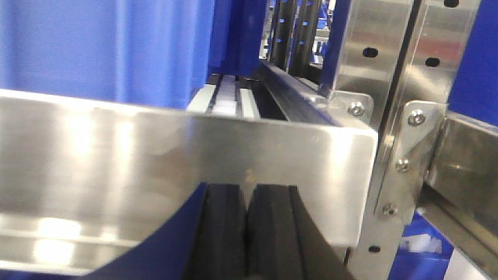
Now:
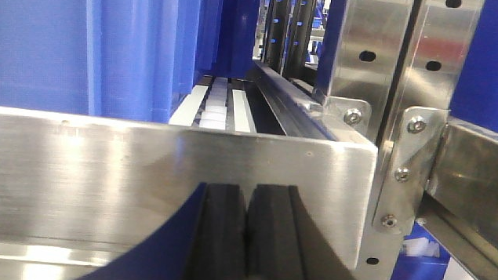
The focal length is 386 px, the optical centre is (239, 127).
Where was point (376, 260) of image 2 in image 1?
[378, 249]
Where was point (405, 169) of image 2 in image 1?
[406, 161]
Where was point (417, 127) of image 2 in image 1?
[417, 120]
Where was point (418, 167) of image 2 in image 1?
[418, 158]
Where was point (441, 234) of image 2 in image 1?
[440, 222]
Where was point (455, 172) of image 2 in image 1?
[453, 163]
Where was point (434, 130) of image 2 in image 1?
[433, 123]
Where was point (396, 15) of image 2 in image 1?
[397, 14]
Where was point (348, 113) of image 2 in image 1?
[352, 106]
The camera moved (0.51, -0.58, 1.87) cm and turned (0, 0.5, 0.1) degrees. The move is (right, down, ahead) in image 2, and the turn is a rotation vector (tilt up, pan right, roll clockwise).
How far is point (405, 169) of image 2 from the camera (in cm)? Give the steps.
In image 1: (406, 161)
Lens distortion: small
Corrected for the turn = (406, 161) rotated by (0, -0.5, -0.1) degrees = (402, 161)
Shift in y = 161 - 169 = -8 px, too small to triangulate
Depth: about 33.0 cm
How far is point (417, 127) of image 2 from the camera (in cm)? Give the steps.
In image 1: (417, 120)
Lens distortion: small
Corrected for the turn = (417, 120) rotated by (0, -0.5, -0.1) degrees = (413, 120)
Shift in y = 120 - 127 = -7 px, too small to triangulate
Depth: about 31.5 cm
